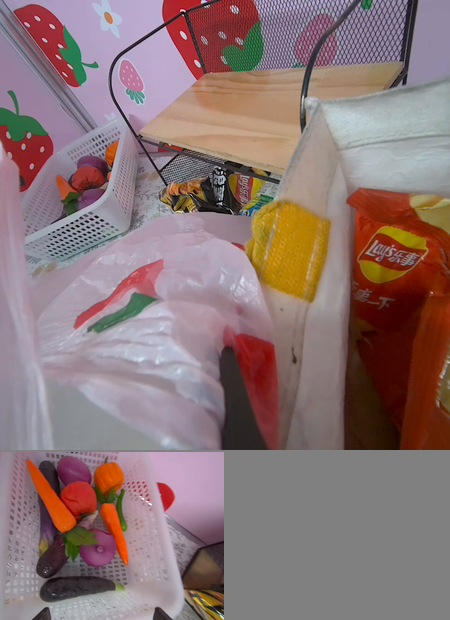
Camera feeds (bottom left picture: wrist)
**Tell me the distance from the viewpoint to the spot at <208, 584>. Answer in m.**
0.333 meters

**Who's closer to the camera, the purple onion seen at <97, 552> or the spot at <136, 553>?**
The purple onion seen at <97, 552>

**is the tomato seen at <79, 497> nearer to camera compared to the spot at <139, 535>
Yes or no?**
Yes

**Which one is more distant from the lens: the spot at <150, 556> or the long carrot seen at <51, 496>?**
The spot at <150, 556>

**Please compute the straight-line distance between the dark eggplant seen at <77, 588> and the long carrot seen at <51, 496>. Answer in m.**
0.158 meters

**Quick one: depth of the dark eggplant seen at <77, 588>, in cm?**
19.9 centimeters

